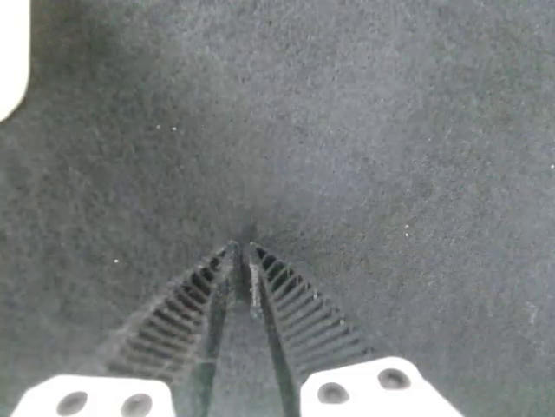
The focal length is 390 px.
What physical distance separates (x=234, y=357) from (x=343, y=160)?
72 millimetres

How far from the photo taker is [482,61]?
12.6 centimetres

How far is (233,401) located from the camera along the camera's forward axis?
0.129 m

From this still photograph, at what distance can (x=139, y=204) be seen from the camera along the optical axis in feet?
0.396

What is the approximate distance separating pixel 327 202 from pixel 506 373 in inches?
3.48

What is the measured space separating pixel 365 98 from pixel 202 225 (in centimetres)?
6.5

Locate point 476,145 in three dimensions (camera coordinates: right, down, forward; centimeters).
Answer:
(6.6, -1.9, 12.9)

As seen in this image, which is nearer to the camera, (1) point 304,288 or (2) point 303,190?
(1) point 304,288

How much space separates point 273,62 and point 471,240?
87 mm

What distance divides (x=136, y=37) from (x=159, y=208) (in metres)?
0.051

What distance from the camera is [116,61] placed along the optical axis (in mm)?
116

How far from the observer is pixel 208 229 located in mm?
123

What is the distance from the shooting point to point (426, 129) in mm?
127

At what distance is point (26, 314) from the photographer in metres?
0.120

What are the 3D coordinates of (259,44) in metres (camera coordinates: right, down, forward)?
(-0.004, -0.048, 0.119)

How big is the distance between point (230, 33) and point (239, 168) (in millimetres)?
40

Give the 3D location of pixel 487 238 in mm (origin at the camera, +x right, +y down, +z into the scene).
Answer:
(72, 12, 133)

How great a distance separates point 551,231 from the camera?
13.4 cm

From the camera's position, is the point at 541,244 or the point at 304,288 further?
the point at 541,244

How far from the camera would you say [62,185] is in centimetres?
11.8
